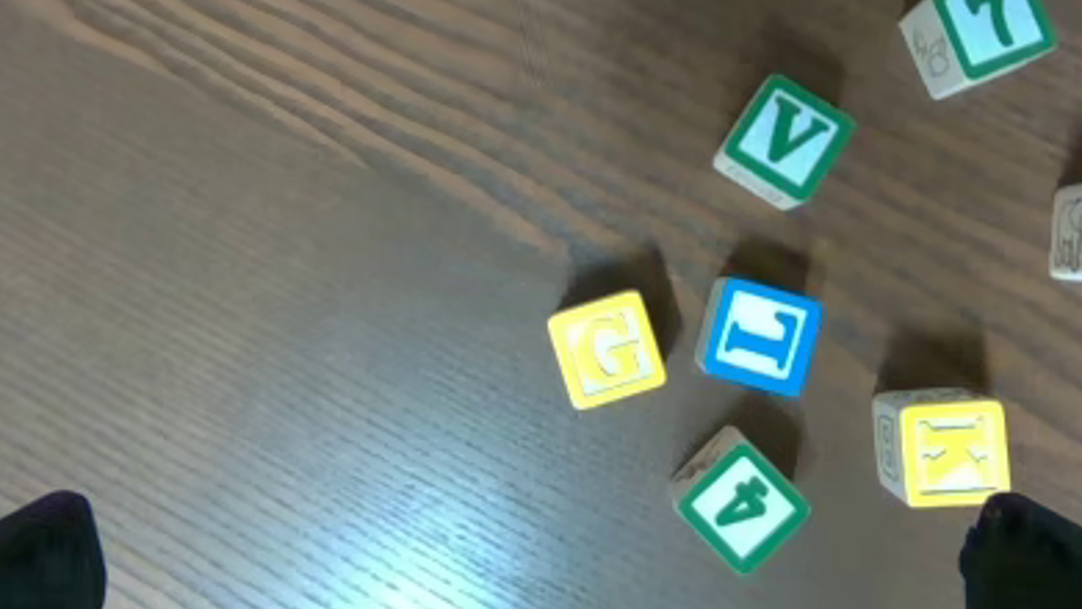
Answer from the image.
[INFO] the yellow block seen at (601, 330) camera range: 27.6 centimetres
[INFO] the blue block seen at (759, 328) z-depth: 27.2 centimetres
[INFO] the blue block seen at (759, 328) measured width: 3.2 centimetres
[INFO] the blue block seen at (759, 328)–the yellow block seen at (601, 330) distance: 4.8 centimetres
[INFO] the yellow block seen at (601, 330) grip opening: 3.0 centimetres
